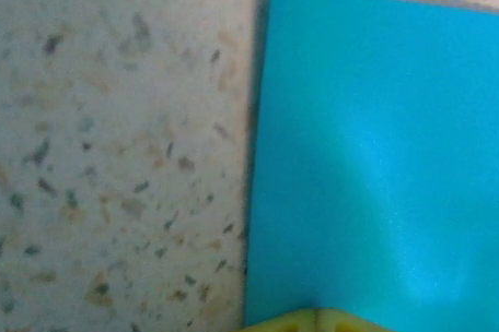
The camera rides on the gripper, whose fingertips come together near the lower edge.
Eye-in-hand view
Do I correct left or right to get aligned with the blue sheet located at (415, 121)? Easy: right.
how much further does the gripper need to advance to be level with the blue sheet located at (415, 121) Roughly 1.4 cm.
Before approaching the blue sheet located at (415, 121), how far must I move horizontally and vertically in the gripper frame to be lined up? The gripper should go 2.0 cm to the right and 4.3 cm up.
